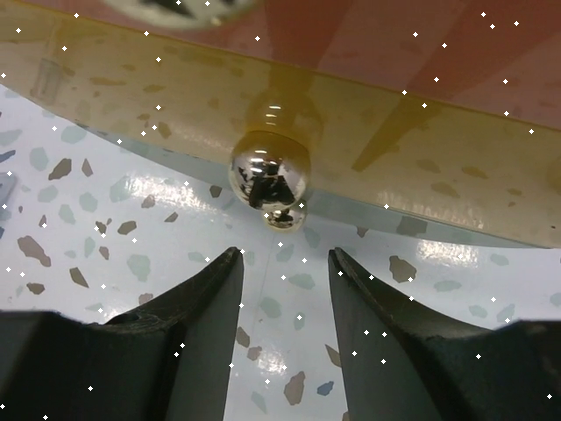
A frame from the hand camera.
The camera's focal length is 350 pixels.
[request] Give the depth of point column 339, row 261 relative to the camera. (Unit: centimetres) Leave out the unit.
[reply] 13.0
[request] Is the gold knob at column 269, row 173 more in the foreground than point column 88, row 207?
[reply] yes
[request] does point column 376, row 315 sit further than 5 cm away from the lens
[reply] yes
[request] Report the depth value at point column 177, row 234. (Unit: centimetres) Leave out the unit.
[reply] 23.5
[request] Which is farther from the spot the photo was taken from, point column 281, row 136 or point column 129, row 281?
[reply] point column 129, row 281
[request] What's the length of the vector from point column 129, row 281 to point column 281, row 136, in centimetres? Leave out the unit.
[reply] 18.6
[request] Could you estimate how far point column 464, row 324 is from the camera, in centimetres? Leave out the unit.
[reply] 7.4
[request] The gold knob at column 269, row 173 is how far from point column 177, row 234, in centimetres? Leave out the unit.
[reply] 16.3
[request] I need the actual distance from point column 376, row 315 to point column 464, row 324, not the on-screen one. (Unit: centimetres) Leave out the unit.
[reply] 1.9
